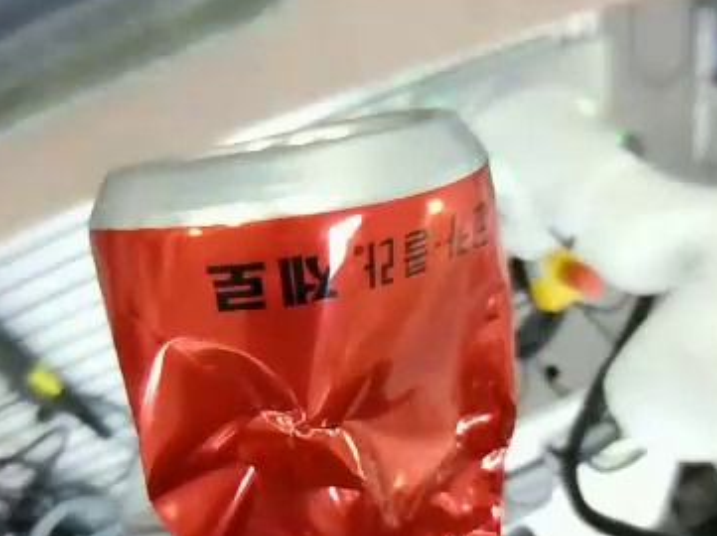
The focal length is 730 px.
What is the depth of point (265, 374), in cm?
8.8
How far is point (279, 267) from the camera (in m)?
0.084
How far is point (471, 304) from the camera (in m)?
0.095
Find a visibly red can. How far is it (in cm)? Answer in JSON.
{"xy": [304, 284], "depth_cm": 8.4}
